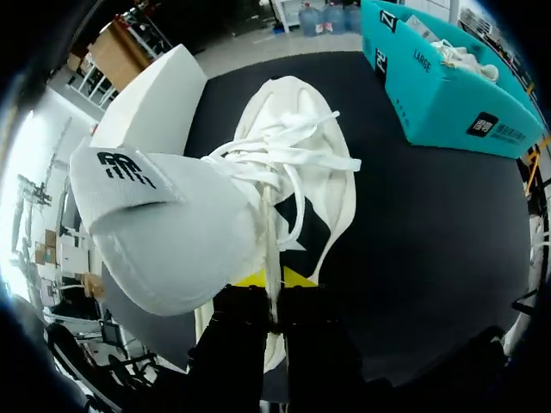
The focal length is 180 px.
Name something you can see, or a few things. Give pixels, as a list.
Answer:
- shoe (284,172)
- tongue (164,233)
- teal box (440,77)

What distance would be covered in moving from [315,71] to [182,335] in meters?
0.570

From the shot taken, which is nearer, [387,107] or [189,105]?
[387,107]

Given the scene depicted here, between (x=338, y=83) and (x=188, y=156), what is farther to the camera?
(x=188, y=156)

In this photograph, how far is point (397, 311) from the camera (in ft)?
0.525

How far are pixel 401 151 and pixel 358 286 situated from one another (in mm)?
196

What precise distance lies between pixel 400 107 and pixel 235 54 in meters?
2.532

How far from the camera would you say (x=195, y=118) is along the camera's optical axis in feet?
1.163

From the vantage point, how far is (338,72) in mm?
283

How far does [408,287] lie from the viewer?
0.165m

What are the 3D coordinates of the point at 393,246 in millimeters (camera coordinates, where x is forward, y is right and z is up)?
(186, 145, -54)

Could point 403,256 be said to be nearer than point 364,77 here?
Yes

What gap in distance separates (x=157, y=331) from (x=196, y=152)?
0.382 metres

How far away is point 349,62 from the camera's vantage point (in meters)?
0.285

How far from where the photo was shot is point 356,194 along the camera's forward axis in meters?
0.217

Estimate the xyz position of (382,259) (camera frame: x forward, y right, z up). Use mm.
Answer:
(186, 130, -69)

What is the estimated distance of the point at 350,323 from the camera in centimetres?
17.4

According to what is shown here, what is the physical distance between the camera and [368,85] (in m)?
0.257
